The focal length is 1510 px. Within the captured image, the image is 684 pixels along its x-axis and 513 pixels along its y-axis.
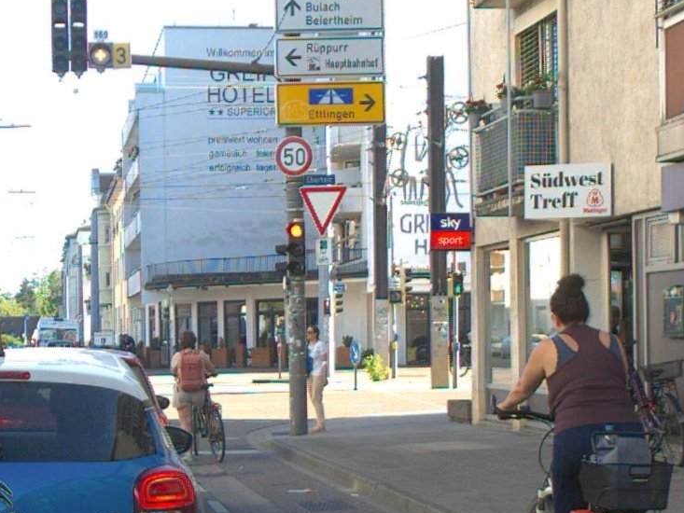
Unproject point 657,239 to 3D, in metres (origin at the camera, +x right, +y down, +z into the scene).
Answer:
(3.47, -0.17, 17.32)

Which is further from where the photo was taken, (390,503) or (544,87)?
(544,87)

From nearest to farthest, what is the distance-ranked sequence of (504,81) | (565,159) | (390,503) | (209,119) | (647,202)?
(390,503) < (647,202) < (565,159) < (504,81) < (209,119)

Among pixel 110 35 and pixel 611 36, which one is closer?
pixel 611 36

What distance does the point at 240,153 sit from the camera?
74591mm

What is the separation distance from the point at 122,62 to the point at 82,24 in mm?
833

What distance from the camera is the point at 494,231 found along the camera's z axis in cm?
2285

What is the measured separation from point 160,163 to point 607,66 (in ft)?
187

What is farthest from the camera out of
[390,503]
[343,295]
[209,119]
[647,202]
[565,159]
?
[209,119]

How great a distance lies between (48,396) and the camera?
5.56 metres

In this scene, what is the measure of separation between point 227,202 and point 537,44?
53.3m

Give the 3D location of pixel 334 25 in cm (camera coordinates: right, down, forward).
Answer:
(-14, -339, 2361)

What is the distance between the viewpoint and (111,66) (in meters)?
23.0

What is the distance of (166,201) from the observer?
73791 millimetres

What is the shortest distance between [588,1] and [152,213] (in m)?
56.1

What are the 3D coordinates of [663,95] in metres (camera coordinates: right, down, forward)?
(3.10, -1.48, 15.23)

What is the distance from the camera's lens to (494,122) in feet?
70.9

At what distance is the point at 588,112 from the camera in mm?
19072

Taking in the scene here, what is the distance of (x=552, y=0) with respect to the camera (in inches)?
801

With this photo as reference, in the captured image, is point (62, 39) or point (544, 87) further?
point (62, 39)

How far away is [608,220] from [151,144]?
56882mm

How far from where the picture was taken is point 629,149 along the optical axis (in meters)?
17.7

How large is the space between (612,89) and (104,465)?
44.6ft
